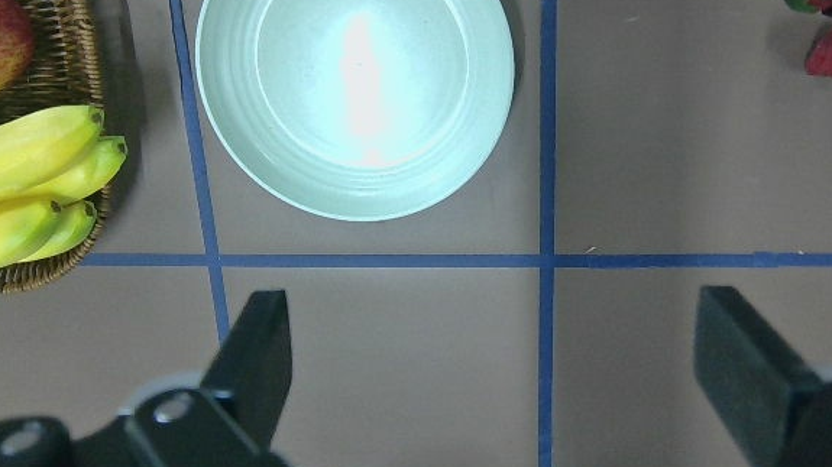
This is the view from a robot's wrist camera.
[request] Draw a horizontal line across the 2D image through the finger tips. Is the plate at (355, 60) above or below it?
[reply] In the 2D image, the plate at (355, 60) is above the finger tips.
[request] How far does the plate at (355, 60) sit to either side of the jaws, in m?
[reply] Something like 0.074 m left.
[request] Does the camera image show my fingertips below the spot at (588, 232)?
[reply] Yes.
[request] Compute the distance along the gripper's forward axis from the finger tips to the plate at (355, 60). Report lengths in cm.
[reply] Looks like 28.2 cm.
